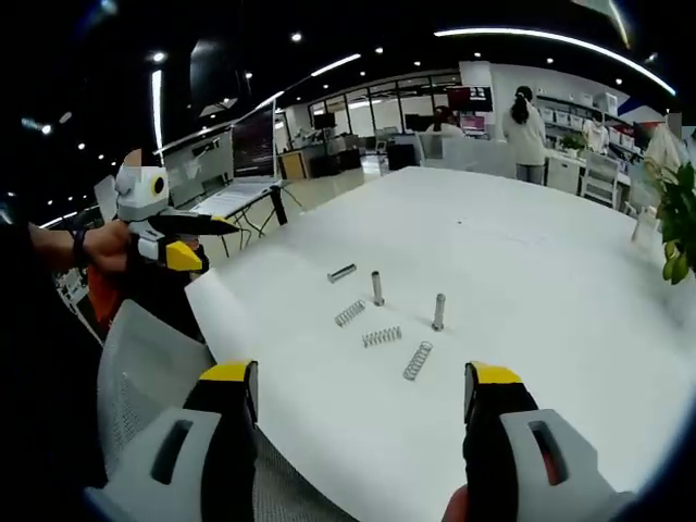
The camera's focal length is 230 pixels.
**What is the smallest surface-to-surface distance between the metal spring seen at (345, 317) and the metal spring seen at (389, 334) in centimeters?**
4.1

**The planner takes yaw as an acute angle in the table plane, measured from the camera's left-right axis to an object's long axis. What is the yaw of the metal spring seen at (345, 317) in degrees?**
41

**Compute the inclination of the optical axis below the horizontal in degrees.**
32

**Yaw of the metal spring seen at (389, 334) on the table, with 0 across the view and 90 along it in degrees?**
9

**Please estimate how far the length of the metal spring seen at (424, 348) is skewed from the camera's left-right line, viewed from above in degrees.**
53

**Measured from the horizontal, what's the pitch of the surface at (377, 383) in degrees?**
0

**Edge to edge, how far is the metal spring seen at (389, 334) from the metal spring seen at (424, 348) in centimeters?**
3.2

